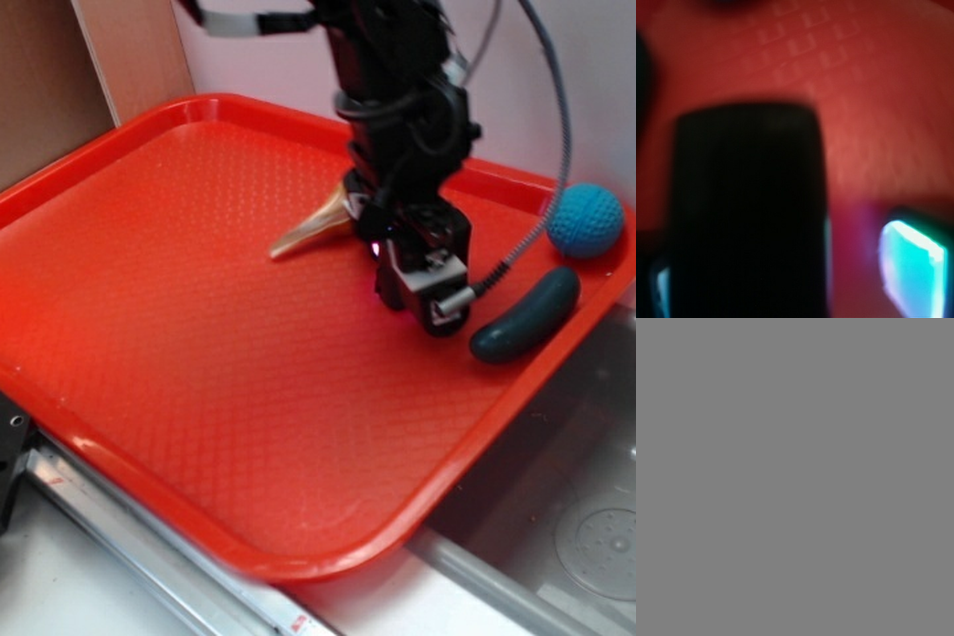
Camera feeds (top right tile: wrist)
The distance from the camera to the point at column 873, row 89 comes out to 7.1cm.
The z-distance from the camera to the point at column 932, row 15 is 7.2cm.
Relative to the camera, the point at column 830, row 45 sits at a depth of 7.3cm.
